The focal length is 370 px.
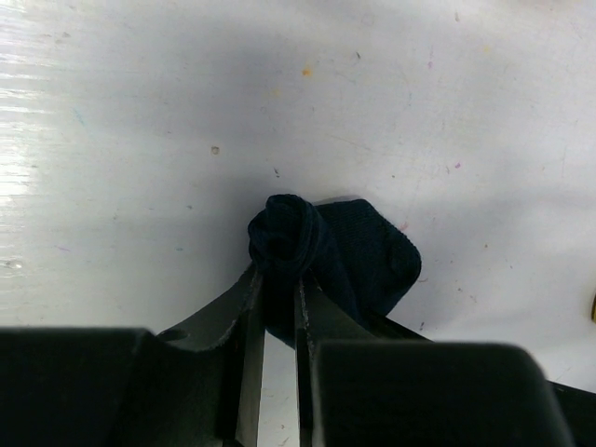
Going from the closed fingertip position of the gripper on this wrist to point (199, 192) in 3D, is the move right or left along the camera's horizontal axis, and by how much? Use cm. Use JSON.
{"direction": "left", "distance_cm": 3.0}

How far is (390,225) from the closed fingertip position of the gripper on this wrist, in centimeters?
5.7

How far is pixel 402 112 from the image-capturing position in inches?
6.18

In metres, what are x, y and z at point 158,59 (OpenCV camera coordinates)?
(-0.042, -0.051, 0.111)

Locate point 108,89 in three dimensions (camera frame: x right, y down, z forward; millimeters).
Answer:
(-57, -41, 109)

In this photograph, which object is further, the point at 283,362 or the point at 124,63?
the point at 283,362

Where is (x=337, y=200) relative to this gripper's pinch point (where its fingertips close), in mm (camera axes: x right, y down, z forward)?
(24, -29, 12)

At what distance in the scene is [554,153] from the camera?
0.702ft

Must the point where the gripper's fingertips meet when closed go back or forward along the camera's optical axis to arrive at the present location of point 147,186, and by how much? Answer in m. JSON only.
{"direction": "back", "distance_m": 0.024}

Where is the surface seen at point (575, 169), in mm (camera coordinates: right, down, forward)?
(179, -36, 231)

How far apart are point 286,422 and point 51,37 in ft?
0.684

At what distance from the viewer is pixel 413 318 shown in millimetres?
221

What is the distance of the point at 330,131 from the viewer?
14.6cm

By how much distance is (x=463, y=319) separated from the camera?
9.67 inches

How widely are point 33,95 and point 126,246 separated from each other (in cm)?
5.4

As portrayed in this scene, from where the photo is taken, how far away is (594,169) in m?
0.240

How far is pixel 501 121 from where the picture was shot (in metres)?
0.185

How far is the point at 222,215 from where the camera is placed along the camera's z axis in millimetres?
141

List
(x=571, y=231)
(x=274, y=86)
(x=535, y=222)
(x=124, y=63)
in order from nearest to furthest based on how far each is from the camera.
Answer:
1. (x=124, y=63)
2. (x=274, y=86)
3. (x=535, y=222)
4. (x=571, y=231)

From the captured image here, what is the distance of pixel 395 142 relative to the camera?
162 millimetres

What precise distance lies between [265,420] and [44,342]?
0.195 m

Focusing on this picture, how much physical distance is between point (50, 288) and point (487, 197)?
0.694 feet

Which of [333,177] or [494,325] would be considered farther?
[494,325]

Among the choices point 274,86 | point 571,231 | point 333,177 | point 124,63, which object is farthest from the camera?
point 571,231

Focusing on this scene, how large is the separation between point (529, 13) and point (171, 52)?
0.523 ft

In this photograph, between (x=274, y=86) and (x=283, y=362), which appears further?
(x=283, y=362)

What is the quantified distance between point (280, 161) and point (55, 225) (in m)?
0.081
